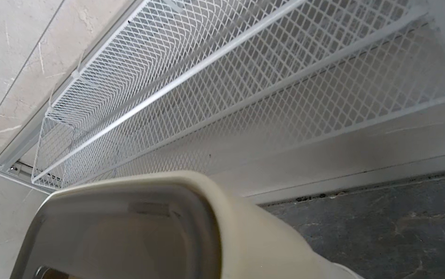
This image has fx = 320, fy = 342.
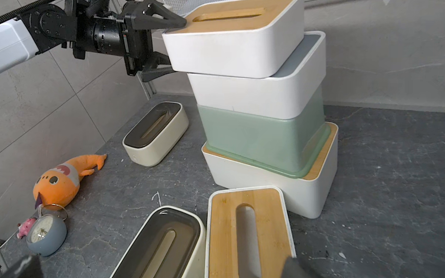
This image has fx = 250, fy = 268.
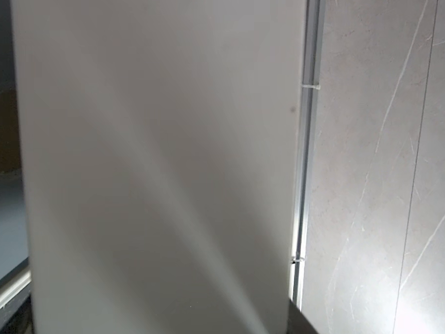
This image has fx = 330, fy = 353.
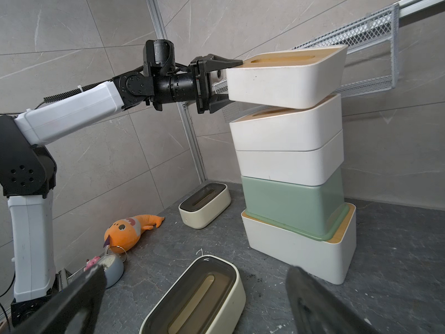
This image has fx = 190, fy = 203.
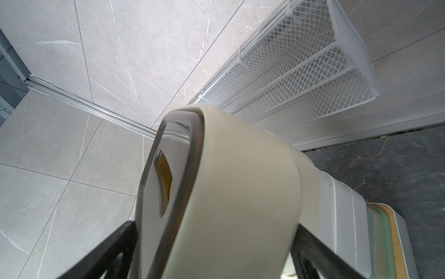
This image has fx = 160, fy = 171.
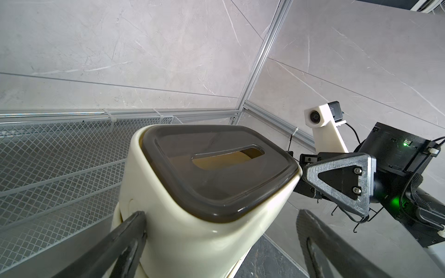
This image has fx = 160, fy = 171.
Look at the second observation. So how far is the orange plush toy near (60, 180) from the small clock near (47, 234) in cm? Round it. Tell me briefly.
Estimated: 13 cm.
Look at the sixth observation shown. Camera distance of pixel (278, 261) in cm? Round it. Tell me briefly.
About 66 cm.
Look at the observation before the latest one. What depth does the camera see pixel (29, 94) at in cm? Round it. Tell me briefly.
Estimated at 59 cm.
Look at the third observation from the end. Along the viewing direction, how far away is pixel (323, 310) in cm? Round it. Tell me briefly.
About 7 cm from the camera.
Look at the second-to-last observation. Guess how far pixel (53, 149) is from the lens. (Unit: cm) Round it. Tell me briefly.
Looks like 59 cm.
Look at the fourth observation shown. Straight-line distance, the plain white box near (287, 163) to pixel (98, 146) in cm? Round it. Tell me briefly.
Estimated: 69 cm.
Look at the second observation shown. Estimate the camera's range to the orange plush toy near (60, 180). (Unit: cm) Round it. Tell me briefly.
Roughly 58 cm.
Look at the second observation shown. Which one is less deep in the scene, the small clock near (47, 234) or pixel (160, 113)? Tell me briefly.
Closer: the small clock near (47, 234)
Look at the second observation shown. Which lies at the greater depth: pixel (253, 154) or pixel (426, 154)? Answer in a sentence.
Pixel (426, 154) sits farther back.
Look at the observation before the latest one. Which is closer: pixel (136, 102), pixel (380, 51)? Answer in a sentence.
Pixel (380, 51) is closest.
